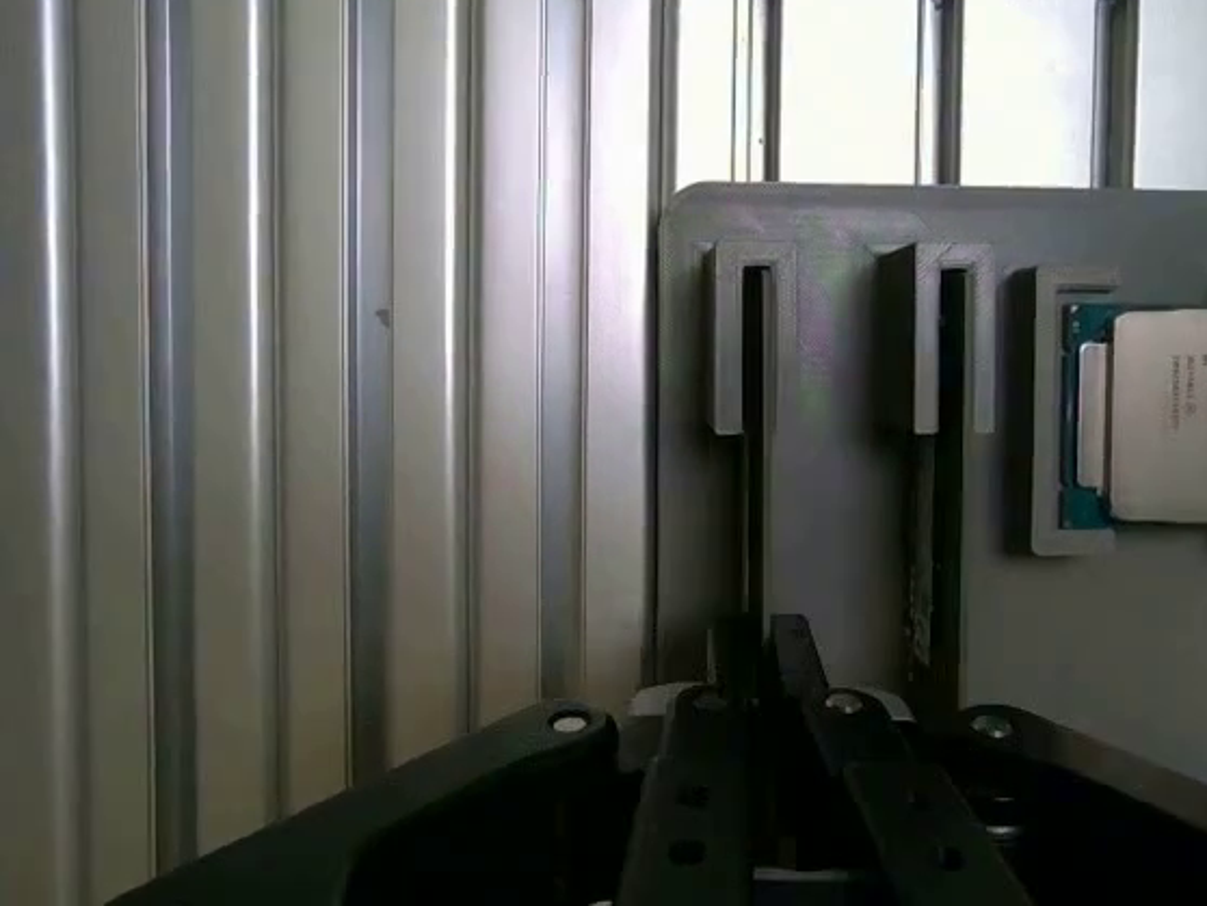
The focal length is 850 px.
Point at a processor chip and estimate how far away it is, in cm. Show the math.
Pixel: (1199, 377)
Opposite edges: (1199, 310), (1199, 522)
Span in pixels = 522 - 310 = 212 px
Real span ~ 4.2 cm
Distance from the camera = focal length * real span / span in pixels = 850 * 4.2 / 212 = 16.8 cm
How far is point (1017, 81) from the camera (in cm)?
18.5
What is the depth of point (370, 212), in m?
0.18
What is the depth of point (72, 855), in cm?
17.7
